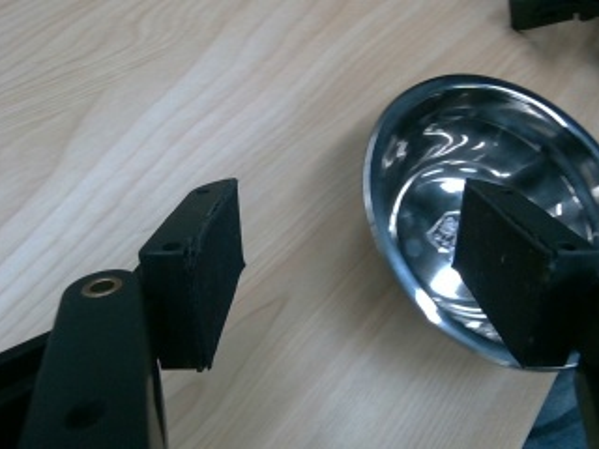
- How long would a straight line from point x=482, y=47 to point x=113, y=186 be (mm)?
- Approx. 253 mm
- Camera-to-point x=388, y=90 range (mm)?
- Approx. 245 mm
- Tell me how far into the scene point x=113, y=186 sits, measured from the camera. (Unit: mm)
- Approx. 192 mm
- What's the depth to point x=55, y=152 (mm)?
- Approx. 193 mm
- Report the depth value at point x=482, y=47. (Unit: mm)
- Approx. 276 mm
